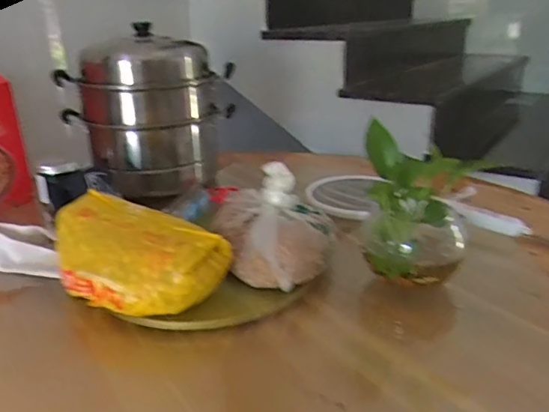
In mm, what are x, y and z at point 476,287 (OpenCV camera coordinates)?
(303, 122, 747)

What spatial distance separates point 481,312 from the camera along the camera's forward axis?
0.70 metres

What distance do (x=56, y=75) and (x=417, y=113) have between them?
82.0cm

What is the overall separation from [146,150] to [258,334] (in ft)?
1.80

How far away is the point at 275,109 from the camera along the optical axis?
154.4cm

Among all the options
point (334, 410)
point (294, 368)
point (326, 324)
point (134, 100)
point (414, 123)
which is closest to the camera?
point (334, 410)

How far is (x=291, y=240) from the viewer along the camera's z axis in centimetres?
68.2

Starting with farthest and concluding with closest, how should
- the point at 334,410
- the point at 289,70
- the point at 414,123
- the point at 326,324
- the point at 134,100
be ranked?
the point at 289,70, the point at 414,123, the point at 134,100, the point at 326,324, the point at 334,410

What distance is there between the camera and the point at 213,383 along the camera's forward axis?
57.9 cm

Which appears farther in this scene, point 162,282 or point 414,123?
point 414,123

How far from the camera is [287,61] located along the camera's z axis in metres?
1.46

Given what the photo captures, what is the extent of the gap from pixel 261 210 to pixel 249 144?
927 mm

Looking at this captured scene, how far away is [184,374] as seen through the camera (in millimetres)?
590

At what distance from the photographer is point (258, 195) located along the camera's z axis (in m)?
0.80

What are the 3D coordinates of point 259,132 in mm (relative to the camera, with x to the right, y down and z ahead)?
(-49, -242, 1635)

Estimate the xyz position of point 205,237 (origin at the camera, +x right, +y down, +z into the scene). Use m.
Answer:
(-0.091, 0.041, 0.658)

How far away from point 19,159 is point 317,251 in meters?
0.74

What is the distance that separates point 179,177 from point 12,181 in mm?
366

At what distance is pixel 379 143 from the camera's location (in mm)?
641

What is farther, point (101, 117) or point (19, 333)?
point (101, 117)

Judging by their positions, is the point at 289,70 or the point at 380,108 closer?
the point at 380,108

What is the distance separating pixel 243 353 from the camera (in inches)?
24.64

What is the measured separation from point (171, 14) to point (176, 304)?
129.0cm
